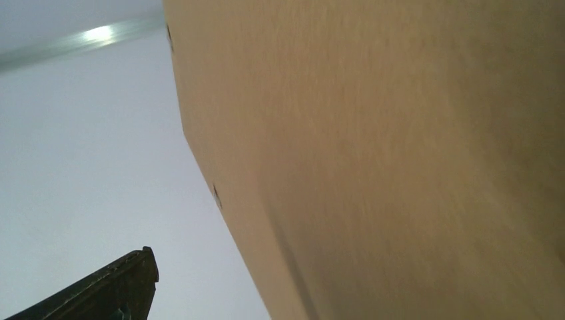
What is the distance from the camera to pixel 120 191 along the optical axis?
0.577 m

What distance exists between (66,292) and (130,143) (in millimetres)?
622

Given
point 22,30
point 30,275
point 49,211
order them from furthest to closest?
point 22,30
point 49,211
point 30,275

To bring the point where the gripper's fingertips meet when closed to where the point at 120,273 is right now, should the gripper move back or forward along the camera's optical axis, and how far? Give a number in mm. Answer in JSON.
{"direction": "back", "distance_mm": 19}

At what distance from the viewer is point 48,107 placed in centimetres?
63.0

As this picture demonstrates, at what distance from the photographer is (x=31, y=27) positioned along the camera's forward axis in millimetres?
635

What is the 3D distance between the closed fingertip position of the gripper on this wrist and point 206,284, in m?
0.492

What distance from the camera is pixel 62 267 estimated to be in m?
0.519

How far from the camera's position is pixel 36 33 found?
2.114 feet

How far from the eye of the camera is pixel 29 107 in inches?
24.63

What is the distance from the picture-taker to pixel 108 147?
610 millimetres

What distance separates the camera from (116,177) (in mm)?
588

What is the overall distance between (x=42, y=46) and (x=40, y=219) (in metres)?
0.403

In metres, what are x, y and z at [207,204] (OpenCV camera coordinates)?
(-0.152, 0.090, 0.577)

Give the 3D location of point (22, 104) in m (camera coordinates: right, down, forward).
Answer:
(-0.575, -0.120, 0.627)

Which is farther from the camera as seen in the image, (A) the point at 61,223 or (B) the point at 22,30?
(B) the point at 22,30

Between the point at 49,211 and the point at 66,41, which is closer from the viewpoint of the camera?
the point at 49,211

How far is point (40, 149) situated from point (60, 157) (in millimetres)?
48

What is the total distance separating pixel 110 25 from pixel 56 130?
11.19 inches

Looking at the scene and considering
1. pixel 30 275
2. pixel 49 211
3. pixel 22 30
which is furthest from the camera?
pixel 22 30

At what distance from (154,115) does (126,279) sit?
631mm

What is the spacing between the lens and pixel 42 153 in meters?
0.591

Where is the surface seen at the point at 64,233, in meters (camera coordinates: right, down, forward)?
(-0.415, 0.140, 0.540)

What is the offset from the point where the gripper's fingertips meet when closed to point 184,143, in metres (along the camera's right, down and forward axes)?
(-0.216, -0.069, 0.529)

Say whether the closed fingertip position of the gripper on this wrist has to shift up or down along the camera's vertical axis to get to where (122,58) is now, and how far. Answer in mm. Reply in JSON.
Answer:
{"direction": "up", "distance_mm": 281}

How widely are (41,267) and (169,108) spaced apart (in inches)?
15.10
